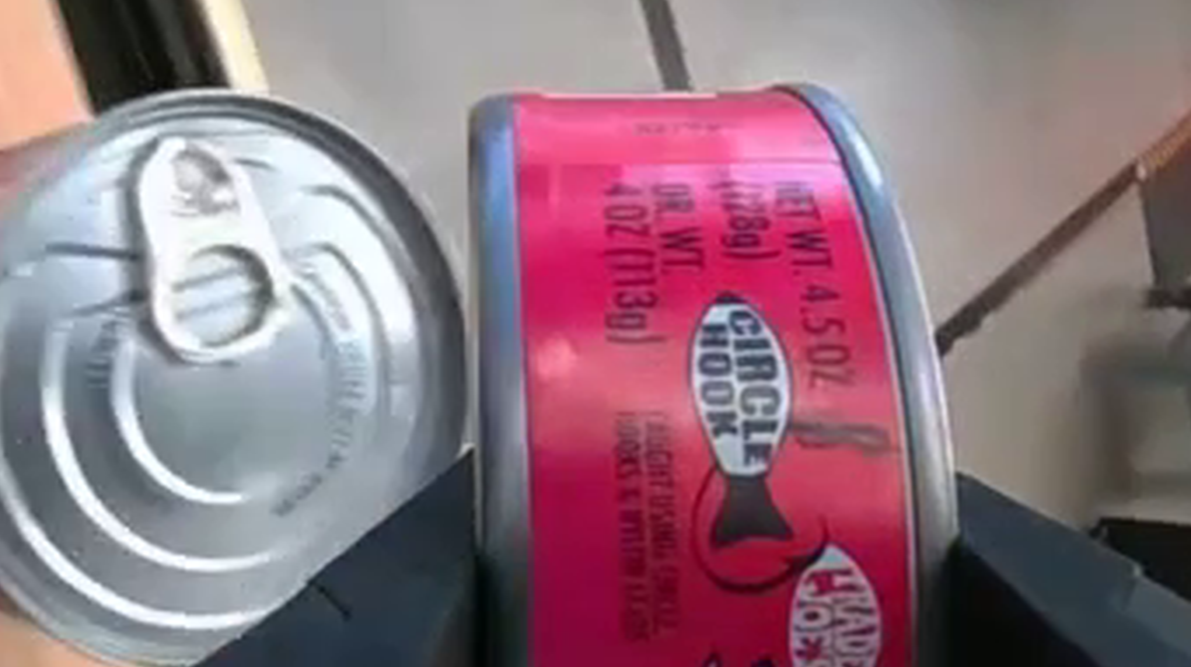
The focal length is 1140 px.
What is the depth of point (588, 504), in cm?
7.7
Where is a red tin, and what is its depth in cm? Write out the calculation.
Location: (689, 501)
Edges: (479, 513), (946, 497)
Apparent size = √((946 - 479)² + (513 - 497)²) = 467 px
Actual size ≈ 3.3 cm
Distance from the camera = focal length × actual size / apparent size = 1140 × 3.3 / 467 = 8.1 cm
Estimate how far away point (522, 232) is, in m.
0.09
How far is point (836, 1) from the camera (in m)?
2.25
